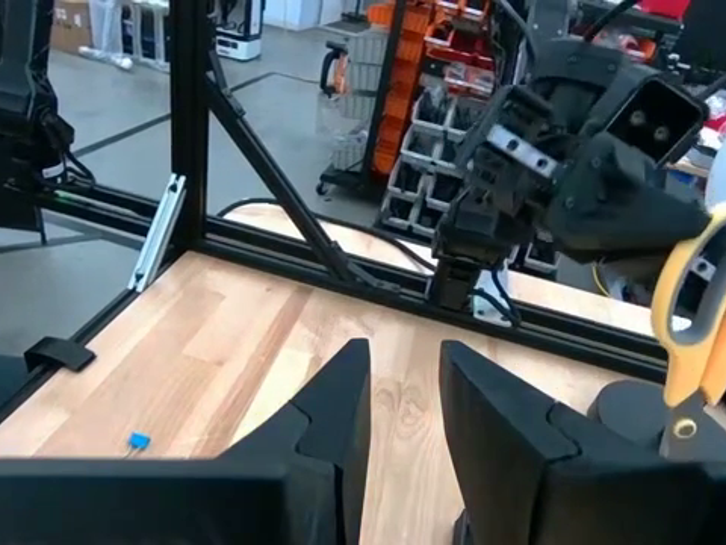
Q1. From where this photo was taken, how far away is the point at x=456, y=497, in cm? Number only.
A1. 42

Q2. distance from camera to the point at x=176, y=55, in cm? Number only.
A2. 52

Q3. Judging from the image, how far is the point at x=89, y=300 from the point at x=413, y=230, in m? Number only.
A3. 1.42

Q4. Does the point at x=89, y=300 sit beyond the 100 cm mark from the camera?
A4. Yes.

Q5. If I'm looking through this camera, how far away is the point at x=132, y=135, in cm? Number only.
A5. 302

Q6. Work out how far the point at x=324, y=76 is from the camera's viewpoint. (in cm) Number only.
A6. 417

